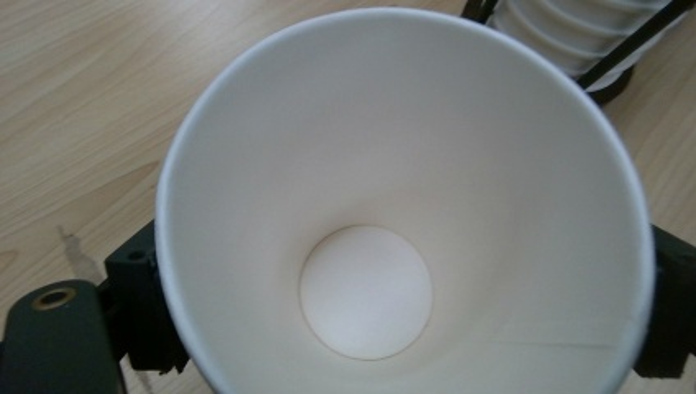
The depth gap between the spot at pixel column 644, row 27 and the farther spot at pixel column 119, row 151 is 4 cm.
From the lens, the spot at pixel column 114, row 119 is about 19 cm away.
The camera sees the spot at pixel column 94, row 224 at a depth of 17 cm.
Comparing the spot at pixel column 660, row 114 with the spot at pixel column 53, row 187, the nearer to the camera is the spot at pixel column 53, row 187.
